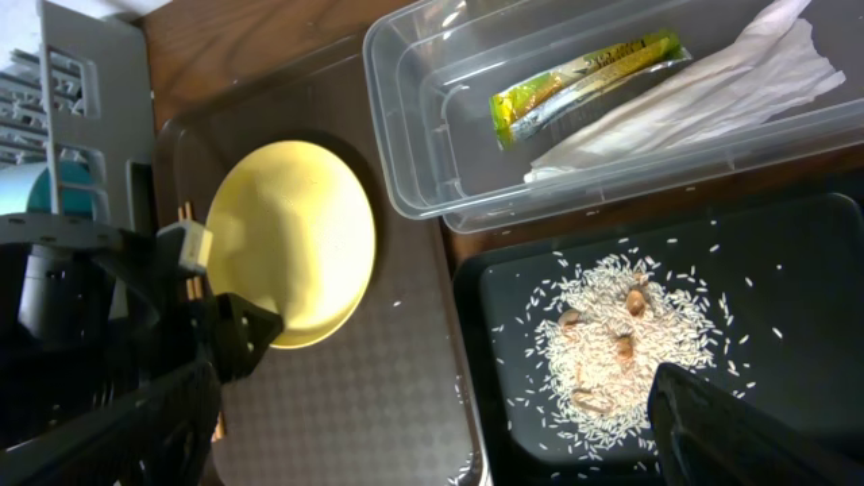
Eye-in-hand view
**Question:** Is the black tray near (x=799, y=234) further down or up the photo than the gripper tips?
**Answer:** The black tray near (x=799, y=234) is further up in the photo.

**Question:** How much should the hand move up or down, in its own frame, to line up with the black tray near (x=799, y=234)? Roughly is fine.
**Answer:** The up/down move of the end effector in its own frame that lines it up with the black tray near (x=799, y=234) is 0.04 m down.

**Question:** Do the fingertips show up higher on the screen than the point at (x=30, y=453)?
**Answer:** Yes.

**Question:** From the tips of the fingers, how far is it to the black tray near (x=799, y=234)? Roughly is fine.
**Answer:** The black tray near (x=799, y=234) lies roughly 0.30 m from the fingertips.

